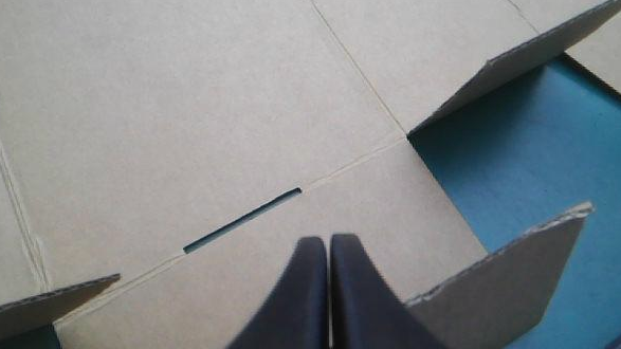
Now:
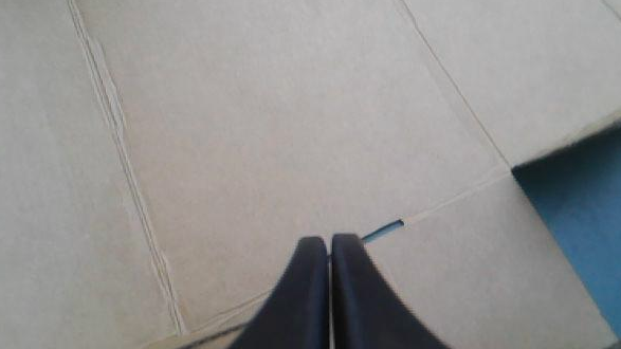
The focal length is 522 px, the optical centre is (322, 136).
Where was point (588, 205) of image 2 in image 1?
[481, 166]
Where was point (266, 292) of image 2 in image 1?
[152, 270]
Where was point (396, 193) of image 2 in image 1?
[294, 162]
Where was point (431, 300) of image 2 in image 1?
hidden
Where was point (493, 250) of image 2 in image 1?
[391, 213]
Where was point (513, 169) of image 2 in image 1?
[408, 135]
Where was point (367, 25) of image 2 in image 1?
[265, 3]
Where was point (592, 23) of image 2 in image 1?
[479, 1]
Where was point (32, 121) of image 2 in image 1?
out of view
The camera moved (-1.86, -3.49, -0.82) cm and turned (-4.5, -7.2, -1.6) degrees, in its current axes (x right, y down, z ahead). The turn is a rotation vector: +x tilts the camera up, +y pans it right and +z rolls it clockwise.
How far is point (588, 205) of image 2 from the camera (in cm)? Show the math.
Match in image 1: (481, 166)
Lens distortion: small
With the camera's turn undone = (481, 166) rotated by (4.5, 7.2, 1.6) degrees = (555, 131)
Disparity in y = 131 - 205 = -74 px
Pixels from centre = 131 - 136 = -5 px
Depth = (focal length · move down - pixels from centre · move ahead) / disparity = (522 · (-3.49) - (-5) · (-0.82)) / (-74) = (-1821.78 - 4.1) / (-74) = -1825.88 / (-74) = 24.7 cm
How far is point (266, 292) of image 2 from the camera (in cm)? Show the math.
Match in image 1: (152, 270)
Lens distortion: small
With the camera's turn undone = (152, 270) rotated by (4.5, 7.2, 1.6) degrees = (221, 220)
Disparity in y = 220 - 292 = -72 px
Pixels from centre = 220 - 136 = 84 px
Depth = (focal length · move down - pixels from centre · move ahead) / disparity = (522 · (-3.49) - 84 · (-0.82)) / (-72) = (-1821.78 - (-68.88)) / (-72) = -1752.9 / (-72) = 24.3 cm
